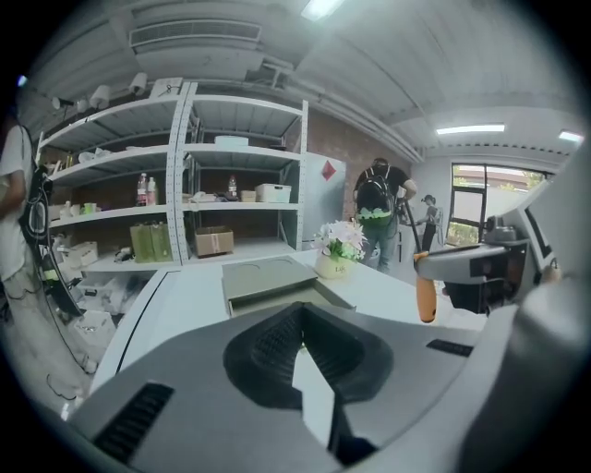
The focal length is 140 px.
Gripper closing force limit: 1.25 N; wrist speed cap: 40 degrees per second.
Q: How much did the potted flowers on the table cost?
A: Can't tell from the photo.
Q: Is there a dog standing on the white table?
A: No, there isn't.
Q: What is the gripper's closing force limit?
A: 1.25 N
Q: Is the point at 331,146 set back farther from the camera than the point at 283,293?
A: yes
Q: How far away from the viewer does the point at 283,240 sit? Measure in m. Roughly is fine. Use a full sentence.
A: From where the picture was taken, the point at 283,240 is about 1.6 m away.
Q: Give the depth of the container at 277,282 relative to the camera. Measure in m. Roughly is fine. Use a full sentence.
A: Looking through the camera, the container at 277,282 is about 0.3 m away.
Q: How far is the point at 308,236 from me, looking through this camera? Measure in m. Roughly is fine. Use a full sentence.
A: The distance between the lens and the point at 308,236 is 1.4 m.
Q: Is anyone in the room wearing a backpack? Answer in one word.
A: Yes
